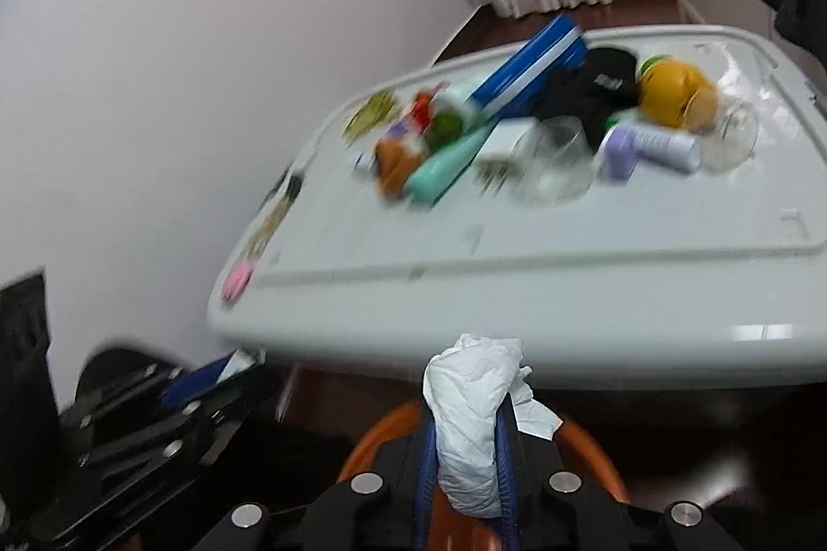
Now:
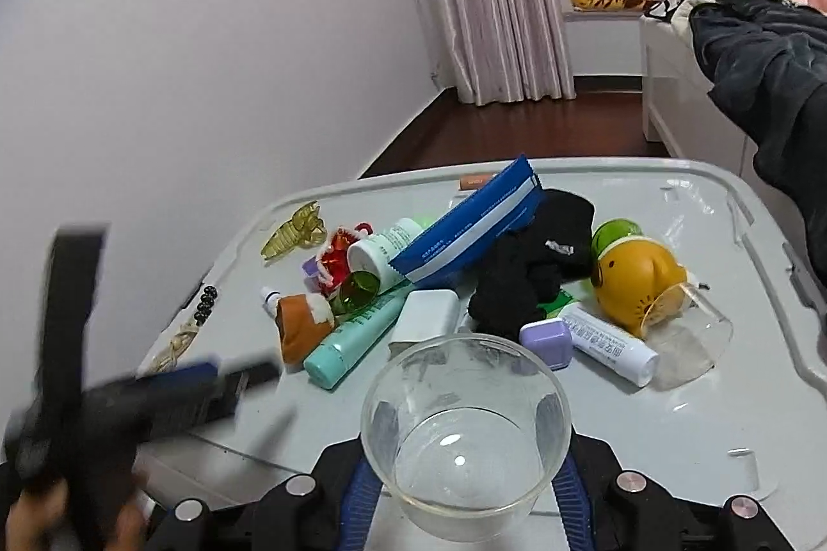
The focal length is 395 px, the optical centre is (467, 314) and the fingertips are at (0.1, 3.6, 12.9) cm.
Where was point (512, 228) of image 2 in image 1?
[565, 66]
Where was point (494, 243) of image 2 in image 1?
[553, 78]
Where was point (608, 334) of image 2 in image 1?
[656, 132]
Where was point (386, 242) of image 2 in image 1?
[462, 90]
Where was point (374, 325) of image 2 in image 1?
[463, 151]
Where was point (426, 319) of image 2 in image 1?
[507, 137]
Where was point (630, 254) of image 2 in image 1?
[665, 70]
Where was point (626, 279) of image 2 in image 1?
[663, 87]
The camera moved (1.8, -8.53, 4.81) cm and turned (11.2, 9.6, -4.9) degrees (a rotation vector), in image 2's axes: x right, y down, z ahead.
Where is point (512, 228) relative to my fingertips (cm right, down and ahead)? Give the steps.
In image 1: (565, 66)
Lens distortion: too large to triangulate
Depth ≈ 29.2 cm
Right of the camera ≈ 3.4 cm
Down from the camera ≈ -6.5 cm
From the fingertips = (right, down, depth) - fingertips = (3.4, -6.5, 29.2) - (0.1, 3.6, 12.9) = (3.3, -10.1, 16.3) cm
Would closing now pinch that exact spot? no
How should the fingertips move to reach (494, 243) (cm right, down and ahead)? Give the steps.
In image 1: (553, 78)
Lens distortion: too large to triangulate
Depth ≈ 28.5 cm
Right of the camera = (x - centre x) · depth / focal length = (494 - 467) · 28.5 / 395 = 1.9 cm
Down from the camera = (y - centre y) · depth / focal length = (243 - 314) · 28.5 / 395 = -5.1 cm
From the fingertips = (right, down, depth) - fingertips = (1.9, -5.1, 28.5) - (0.1, 3.6, 12.9) = (1.8, -8.7, 15.6) cm
Would closing now pinch that exact spot? no
